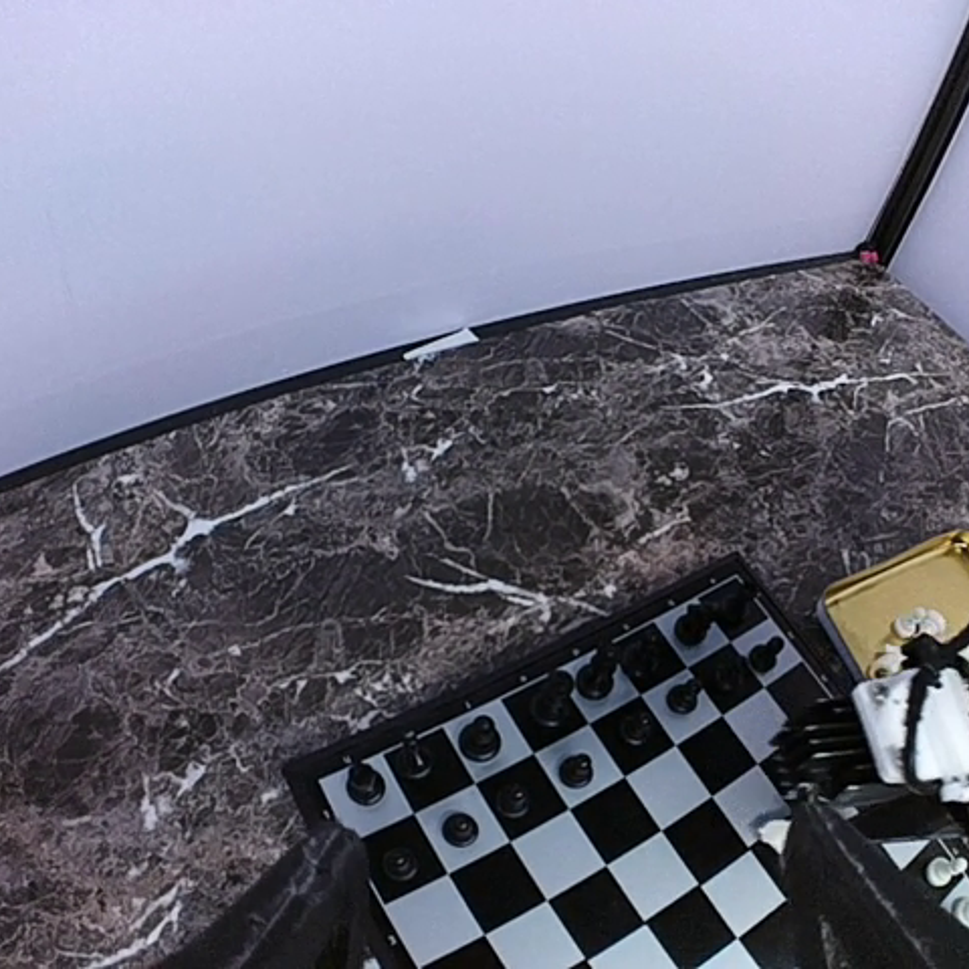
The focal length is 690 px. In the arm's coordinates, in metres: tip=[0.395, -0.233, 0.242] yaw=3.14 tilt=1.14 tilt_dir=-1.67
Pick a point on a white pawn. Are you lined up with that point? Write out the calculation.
White pawn: at (945, 869)
Where the gripper would land if lowered straight down: (477, 938)
Error right in the image ≈ 0.240 m
Error up in the image ≈ 0.015 m
Image right, in the arm's axes = (cos(yaw), sin(yaw)) = (cos(3.14), sin(3.14)) = (-1.000, 0.002)
Image up, in the arm's axes = (-sin(yaw), cos(yaw)) = (-0.002, -1.000)
Move = error right · image right + error up · image up = 0.240 · (-1.000, 0.002) + 0.015 · (-0.002, -1.000) = (-0.240, -0.015) m
Goal = tip + move = (0.395, -0.233) + (-0.240, -0.015) = (0.155, -0.248) m
Length of the move = √((-0.240)² + (-0.015)²) = 0.240 m
Lined up (within 0.02 m)? 0.240 ≥ 0.02, so no
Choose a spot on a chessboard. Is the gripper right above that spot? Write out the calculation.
Chessboard: at (560, 816)
Where the gripper would land if lowered straight down: (477, 938)
Error right in the image ≈ 0.036 m
Error up in the image ≈ 0.058 m
Image right, in the arm's axes = (cos(yaw), sin(yaw)) = (cos(3.14), sin(3.14)) = (-1.000, 0.002)
Image up, in the arm's axes = (-sin(yaw), cos(yaw)) = (-0.002, -1.000)
Move = error right · image right + error up · image up = 0.036 · (-1.000, 0.002) + 0.058 · (-0.002, -1.000) = (-0.036, -0.058) m
Goal = tip + move = (0.395, -0.233) + (-0.036, -0.058) = (0.359, -0.291) m
Length of the move = √((-0.036)² + (-0.058)²) = 0.068 m
Lined up (within 0.02 m)? 0.068 ≥ 0.02, so no
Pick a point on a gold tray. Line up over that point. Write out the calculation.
Gold tray: at (949, 574)
Where the gripper would land if lowered straight down: (477, 938)
Error right in the image ≈ 0.323 m
Error up in the image ≈ 0.221 m
Image right, in the arm's axes = (cos(yaw), sin(yaw)) = (cos(3.14), sin(3.14)) = (-1.000, 0.002)
Image up, in the arm's axes = (-sin(yaw), cos(yaw)) = (-0.002, -1.000)
Move = error right · image right + error up · image up = 0.323 · (-1.000, 0.002) + 0.221 · (-0.002, -1.000) = (-0.323, -0.220) m
Goal = tip + move = (0.395, -0.233) + (-0.323, -0.220) = (0.072, -0.453) m
Length of the move = √((-0.323)² + (-0.220)²) = 0.391 m
Already lined up (within 0.02 m)? 0.391 ≥ 0.02, so no
